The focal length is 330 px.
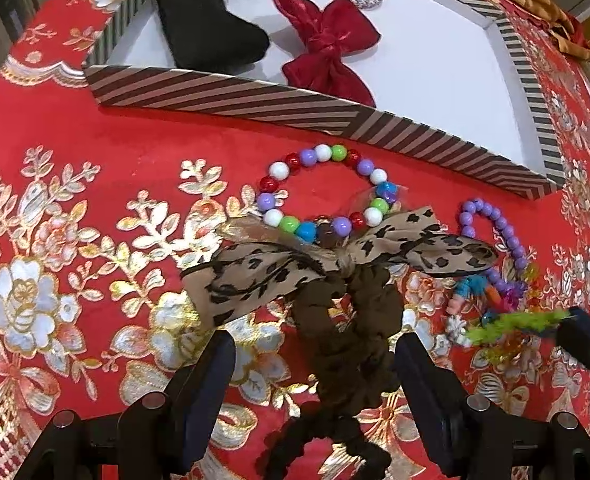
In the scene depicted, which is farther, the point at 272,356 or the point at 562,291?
the point at 562,291

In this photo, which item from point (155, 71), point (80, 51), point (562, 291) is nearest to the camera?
point (155, 71)

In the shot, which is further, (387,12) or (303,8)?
(387,12)

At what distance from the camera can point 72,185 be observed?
0.143m

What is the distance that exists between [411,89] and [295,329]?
0.599ft

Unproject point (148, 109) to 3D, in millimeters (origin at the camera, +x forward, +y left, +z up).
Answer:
(161, 83, 74)

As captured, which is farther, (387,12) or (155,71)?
(387,12)

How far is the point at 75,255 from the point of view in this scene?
0.449ft

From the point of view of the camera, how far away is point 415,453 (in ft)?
0.501

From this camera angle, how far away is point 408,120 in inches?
6.02

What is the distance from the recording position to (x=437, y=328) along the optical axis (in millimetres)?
174

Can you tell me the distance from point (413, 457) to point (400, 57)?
0.912ft

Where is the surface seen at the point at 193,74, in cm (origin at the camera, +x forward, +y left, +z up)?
(13.3, 4.8, 7.7)

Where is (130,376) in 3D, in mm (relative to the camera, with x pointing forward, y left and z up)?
(131, 80, -63)

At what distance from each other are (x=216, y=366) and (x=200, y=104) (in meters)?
0.130

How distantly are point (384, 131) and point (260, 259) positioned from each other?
0.336 feet

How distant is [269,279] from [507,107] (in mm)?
276

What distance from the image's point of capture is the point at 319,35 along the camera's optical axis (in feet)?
0.566

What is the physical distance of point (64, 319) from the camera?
0.128 m

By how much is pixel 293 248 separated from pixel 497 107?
238mm

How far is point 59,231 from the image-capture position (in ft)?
0.448

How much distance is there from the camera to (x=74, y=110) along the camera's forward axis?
0.150 m

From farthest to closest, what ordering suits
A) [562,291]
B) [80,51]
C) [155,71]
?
[562,291]
[80,51]
[155,71]
